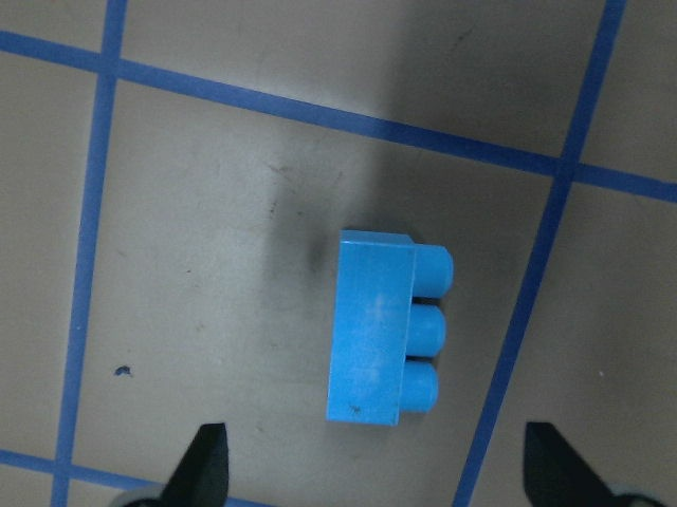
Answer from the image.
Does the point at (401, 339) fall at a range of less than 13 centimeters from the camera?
No.
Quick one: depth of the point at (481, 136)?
24.9 centimeters.
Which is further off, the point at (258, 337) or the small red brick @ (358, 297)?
Can't see any small red brick.
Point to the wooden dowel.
Not in view.
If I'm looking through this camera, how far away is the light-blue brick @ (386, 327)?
24.0 centimeters.
